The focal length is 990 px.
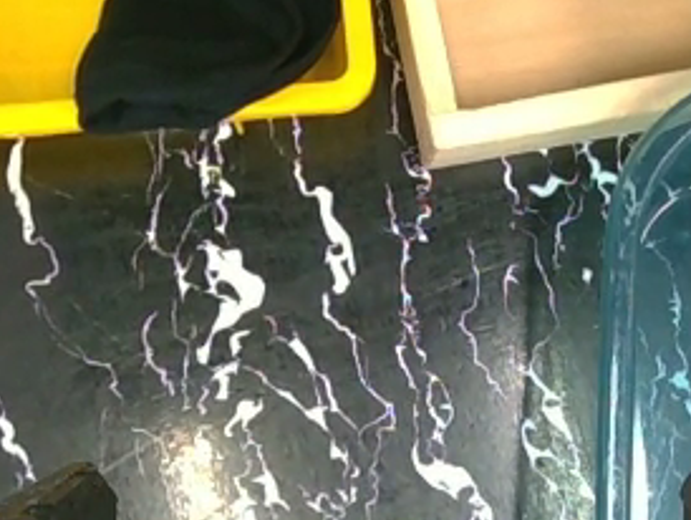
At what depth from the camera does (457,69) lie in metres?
0.487

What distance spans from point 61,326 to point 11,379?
1.37 inches

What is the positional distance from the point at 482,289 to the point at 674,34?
15.8 cm

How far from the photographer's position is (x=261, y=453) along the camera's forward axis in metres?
0.475

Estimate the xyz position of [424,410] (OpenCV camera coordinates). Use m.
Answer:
(0.039, 0.074, 0.477)

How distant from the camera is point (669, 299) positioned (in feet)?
1.583

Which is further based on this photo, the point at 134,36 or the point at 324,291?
the point at 324,291

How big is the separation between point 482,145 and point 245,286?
133 millimetres

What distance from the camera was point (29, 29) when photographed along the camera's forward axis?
1.607ft

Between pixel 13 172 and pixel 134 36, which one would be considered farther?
pixel 13 172

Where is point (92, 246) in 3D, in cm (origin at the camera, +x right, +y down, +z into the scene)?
(-12.1, -0.5, 48.4)

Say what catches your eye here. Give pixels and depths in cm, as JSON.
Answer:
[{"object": "table", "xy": [291, 331], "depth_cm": 48.1}]

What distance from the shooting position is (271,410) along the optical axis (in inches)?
18.79

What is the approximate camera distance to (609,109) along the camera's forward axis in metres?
0.439

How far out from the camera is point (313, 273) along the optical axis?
484mm

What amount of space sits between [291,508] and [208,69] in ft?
0.682

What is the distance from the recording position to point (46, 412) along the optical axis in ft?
1.564

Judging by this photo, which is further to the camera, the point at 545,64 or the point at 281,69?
the point at 545,64
